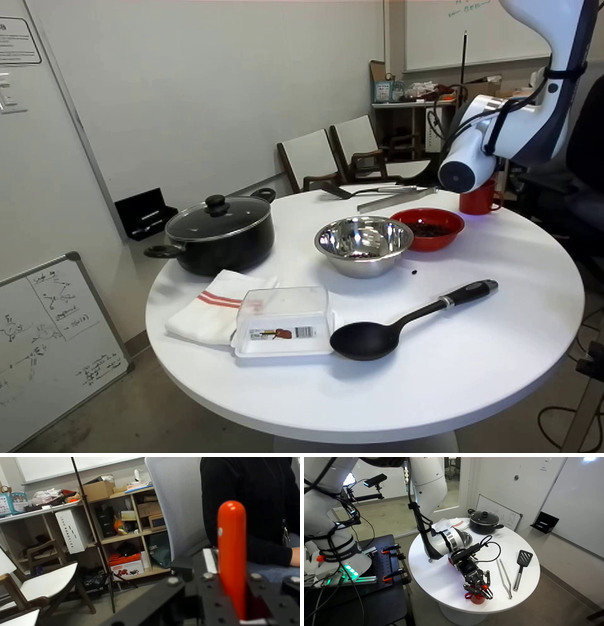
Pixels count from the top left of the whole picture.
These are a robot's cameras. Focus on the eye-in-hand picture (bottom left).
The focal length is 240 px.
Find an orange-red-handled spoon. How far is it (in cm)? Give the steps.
Location: (232, 551)
Opposite edges: (218, 560), (246, 560)
Size in the image = 246 − 218 = 28 px
Physical size ≈ 1.4 cm
Distance from the camera = focal length × physical size ÷ size in the image = 240 × 1.4 ÷ 28 = 12.0 cm
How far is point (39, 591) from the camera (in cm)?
156.4
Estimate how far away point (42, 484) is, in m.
2.244
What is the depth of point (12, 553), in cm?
212.7
